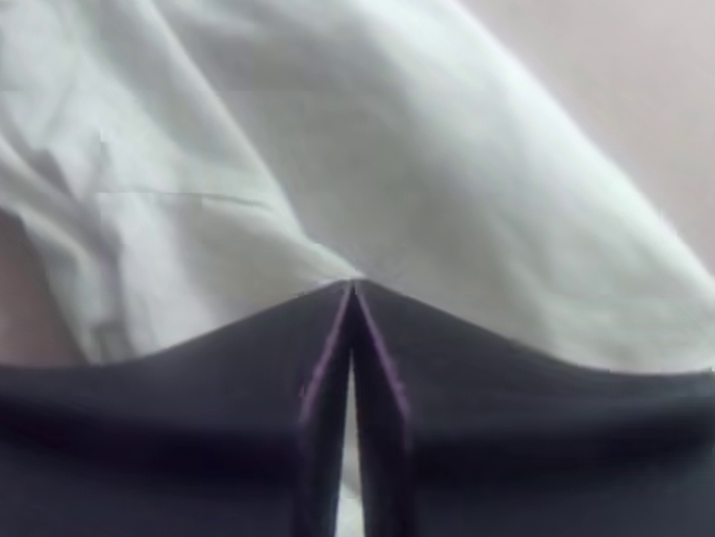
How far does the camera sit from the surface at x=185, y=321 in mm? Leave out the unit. 172
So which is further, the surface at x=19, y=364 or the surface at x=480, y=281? surface at x=19, y=364
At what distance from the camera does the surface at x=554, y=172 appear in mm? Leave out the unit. 157
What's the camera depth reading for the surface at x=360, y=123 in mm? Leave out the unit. 170
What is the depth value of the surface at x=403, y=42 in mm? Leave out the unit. 170
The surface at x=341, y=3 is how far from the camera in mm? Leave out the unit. 172
